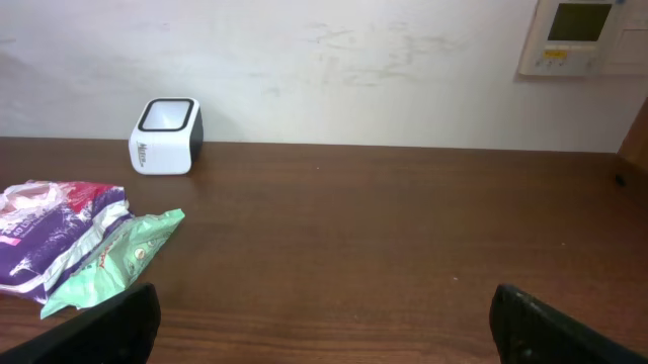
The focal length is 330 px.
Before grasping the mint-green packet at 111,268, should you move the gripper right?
no

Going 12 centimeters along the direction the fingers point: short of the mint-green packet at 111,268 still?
yes

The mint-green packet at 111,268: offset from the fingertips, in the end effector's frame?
18.4 centimeters left, then 11.7 centimeters down, then 15.5 centimeters forward

